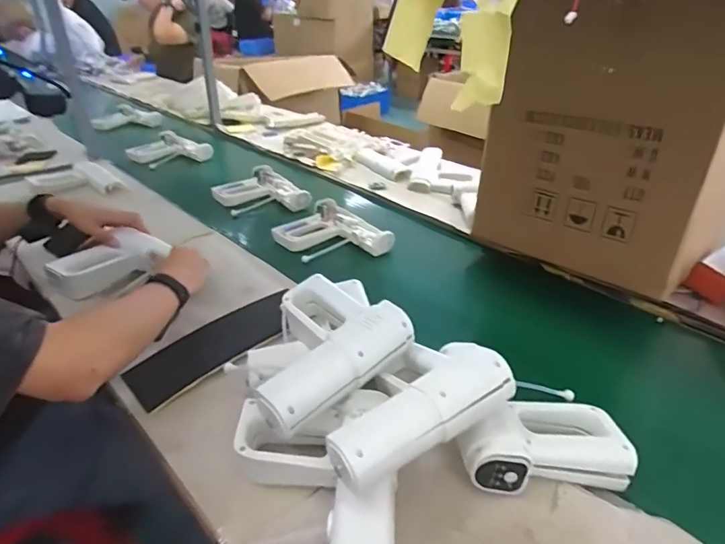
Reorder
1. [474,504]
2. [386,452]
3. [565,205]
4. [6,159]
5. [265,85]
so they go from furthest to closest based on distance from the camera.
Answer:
1. [265,85]
2. [6,159]
3. [565,205]
4. [474,504]
5. [386,452]

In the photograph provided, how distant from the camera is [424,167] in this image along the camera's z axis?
4.409 ft

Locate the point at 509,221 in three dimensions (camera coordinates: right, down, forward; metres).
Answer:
(0.281, -0.097, 0.900)

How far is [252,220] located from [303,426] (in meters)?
0.743

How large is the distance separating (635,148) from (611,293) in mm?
274

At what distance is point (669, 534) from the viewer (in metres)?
0.484

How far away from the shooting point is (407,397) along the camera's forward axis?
1.619 feet

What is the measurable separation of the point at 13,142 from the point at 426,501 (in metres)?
2.173

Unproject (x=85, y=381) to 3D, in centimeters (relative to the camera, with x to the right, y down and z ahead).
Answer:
(-31.6, 12.5, 54.1)

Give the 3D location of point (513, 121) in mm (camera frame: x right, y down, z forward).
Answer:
(266, -266, 835)

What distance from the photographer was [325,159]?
4.784 ft

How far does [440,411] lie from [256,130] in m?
1.580

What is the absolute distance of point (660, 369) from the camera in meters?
0.804

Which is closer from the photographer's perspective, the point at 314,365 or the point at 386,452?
the point at 386,452

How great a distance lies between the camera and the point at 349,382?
1.815 feet

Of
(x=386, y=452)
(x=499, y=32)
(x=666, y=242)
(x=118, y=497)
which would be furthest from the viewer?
(x=118, y=497)

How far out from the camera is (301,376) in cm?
53.2

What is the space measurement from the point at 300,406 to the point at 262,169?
3.125 ft

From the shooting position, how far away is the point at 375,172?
1361 millimetres

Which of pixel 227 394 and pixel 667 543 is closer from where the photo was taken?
pixel 667 543

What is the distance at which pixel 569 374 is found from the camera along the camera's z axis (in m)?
0.852

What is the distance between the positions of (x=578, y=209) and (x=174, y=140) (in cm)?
138.1

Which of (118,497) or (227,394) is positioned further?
(118,497)
